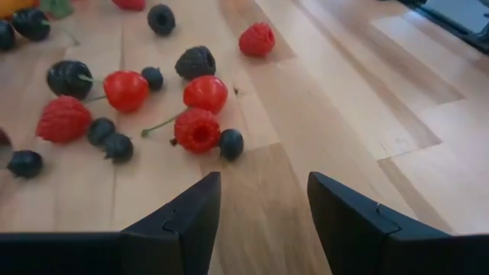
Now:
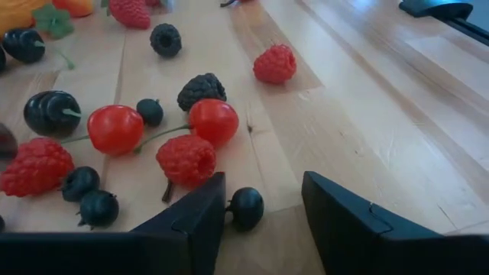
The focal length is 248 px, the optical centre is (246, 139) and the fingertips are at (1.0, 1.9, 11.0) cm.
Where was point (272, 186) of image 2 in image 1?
[255, 135]
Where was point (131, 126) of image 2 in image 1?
[138, 87]
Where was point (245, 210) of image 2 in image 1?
[228, 144]
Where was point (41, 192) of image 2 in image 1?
[71, 138]
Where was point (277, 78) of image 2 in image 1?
[259, 51]
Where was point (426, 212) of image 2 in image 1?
[370, 148]
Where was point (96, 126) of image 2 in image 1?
[110, 87]
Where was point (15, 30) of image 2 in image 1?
[23, 10]
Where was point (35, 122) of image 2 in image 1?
[57, 85]
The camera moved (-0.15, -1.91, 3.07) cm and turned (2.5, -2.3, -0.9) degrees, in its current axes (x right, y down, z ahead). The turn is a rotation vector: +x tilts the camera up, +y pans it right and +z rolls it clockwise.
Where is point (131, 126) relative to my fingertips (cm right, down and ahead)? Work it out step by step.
Same point in image 1: (138, 87)
Lens distortion: small
With the camera's turn undone = (138, 87) rotated by (-2.5, 2.3, 0.9) degrees = (151, 97)
Shift in y = 97 − 126 = -29 px
Pixels from centre = 97 − 139 = -42 px
Depth = (focal length × move down − pixels from centre × move ahead) / shift = (248 × (-1.91) − (-42) × 3.07) / (-29) = (-473.68 − (-128.94)) / (-29) = -344.74 / (-29) = 11.9 cm
Right of the camera = (x − centre x) × depth / focal length = (131 − 246) × 11.9 / 248 = -5.5 cm
Down from the camera = (y − centre y) × depth / focal length = (126 − 139) × 11.9 / 248 = -0.6 cm
From the fingertips = (right, down, depth) − fingertips = (-5.5, -0.6, 11.9) − (1.0, 1.9, 11.0) = (-6.5, -2.5, 0.9) cm
Would the fingertips close on that exact spot? no
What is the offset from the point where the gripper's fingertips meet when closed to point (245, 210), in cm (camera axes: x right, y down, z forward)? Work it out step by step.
Same point in image 1: (228, 144)
Lens distortion: small
With the camera's turn undone = (228, 144) rotated by (-2.5, 2.3, 0.9) degrees = (238, 155)
Shift in y = 155 − 210 = -55 px
Pixels from centre = 155 − 139 = 16 px
Depth = (focal length × move down − pixels from centre × move ahead) / shift = (248 × (-1.91) − 16 × 3.07) / (-55) = (-473.68 − 49.12) / (-55) = -522.8 / (-55) = 9.5 cm
Right of the camera = (x − centre x) × depth / focal length = (245 − 246) × 9.5 / 248 = 0.0 cm
Down from the camera = (y − centre y) × depth / focal length = (210 − 139) × 9.5 / 248 = 2.7 cm
From the fingertips = (right, down, depth) − fingertips = (0.0, 2.7, 9.5) − (1.0, 1.9, 11.0) = (-1.0, 0.8, -1.5) cm
Would the fingertips close on that exact spot? yes
